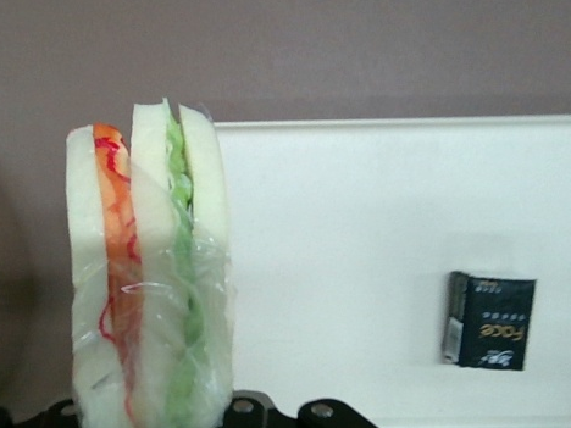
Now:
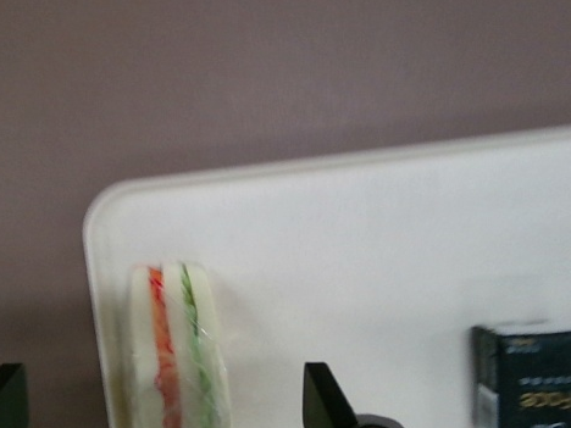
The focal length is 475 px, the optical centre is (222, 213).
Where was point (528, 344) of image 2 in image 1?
[493, 286]
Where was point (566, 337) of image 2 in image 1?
[525, 284]
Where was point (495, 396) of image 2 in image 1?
[461, 325]
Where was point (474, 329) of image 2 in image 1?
[453, 273]
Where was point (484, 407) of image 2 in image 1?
[452, 335]
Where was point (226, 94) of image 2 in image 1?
[271, 59]
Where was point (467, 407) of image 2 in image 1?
[439, 335]
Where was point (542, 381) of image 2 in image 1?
[500, 316]
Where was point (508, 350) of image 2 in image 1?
[476, 289]
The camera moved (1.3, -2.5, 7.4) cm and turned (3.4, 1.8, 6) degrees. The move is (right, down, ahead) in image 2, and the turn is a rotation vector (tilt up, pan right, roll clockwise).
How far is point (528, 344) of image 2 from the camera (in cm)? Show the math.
In image 1: (493, 286)
Lens distortion: small
Without the rotation = (493, 286) rotated by (-3.4, -1.8, -6) degrees = (483, 286)
Disparity in y = 286 - 344 = -58 px
Pixels from centre = 286 - 213 = 73 px
Depth = (focal length * move down - pixels from centre * move ahead) / disparity = (475 * (-2.5) - 73 * 7.4) / (-58) = (-1187.5 - 540.2) / (-58) = -1727.7 / (-58) = 29.8 cm
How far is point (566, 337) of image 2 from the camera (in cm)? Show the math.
In image 1: (525, 284)
Lens distortion: small
Without the rotation = (525, 284) rotated by (-3.4, -1.8, -6) degrees = (514, 280)
Disparity in y = 280 - 337 = -57 px
Pixels from centre = 280 - 213 = 67 px
Depth = (focal length * move down - pixels from centre * move ahead) / disparity = (475 * (-2.5) - 67 * 7.4) / (-57) = (-1187.5 - 495.8) / (-57) = -1683.3 / (-57) = 29.5 cm
